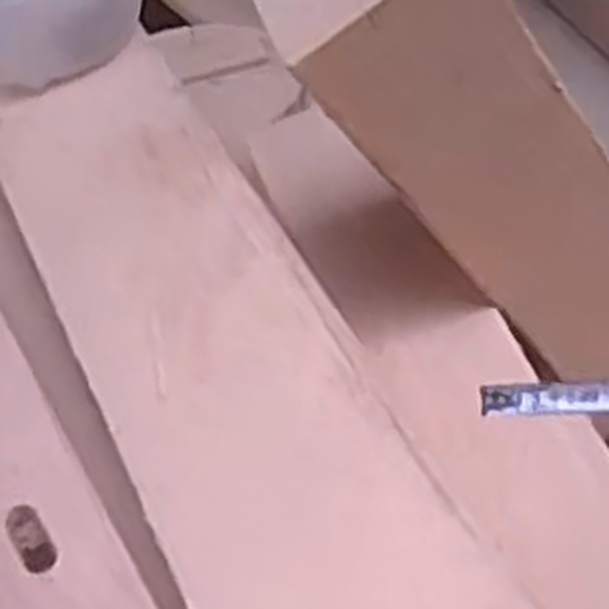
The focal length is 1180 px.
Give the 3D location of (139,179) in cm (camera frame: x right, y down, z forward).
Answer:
(-11.6, -8.8, 82.9)

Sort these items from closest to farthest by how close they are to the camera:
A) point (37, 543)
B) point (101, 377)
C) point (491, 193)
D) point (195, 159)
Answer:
point (37, 543) → point (101, 377) → point (195, 159) → point (491, 193)

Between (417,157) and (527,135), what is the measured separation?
9.7 centimetres

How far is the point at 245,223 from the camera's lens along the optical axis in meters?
0.781

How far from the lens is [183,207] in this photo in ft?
2.632

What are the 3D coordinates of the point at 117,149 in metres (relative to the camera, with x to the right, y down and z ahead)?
(-0.136, -0.113, 0.855)

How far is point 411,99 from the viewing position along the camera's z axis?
2.715 feet

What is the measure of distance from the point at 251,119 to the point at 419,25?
0.462 meters

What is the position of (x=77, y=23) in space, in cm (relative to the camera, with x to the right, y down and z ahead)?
(-17.8, -22.1, 91.7)

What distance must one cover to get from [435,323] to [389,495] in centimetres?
39.9

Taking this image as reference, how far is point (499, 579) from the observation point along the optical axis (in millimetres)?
596

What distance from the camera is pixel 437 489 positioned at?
629 millimetres

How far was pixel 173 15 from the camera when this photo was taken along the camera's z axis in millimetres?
1471

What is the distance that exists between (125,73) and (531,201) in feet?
1.115

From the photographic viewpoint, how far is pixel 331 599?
60.4 cm

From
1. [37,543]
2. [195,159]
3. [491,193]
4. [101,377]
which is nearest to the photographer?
[37,543]

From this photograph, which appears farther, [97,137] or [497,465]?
[497,465]

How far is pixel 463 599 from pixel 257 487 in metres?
0.130

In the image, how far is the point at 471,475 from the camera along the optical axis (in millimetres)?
943

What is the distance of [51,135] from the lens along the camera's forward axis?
0.870m

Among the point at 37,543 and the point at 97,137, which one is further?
the point at 97,137

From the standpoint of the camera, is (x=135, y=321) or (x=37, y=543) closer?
(x=37, y=543)

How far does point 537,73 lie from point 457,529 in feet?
1.281
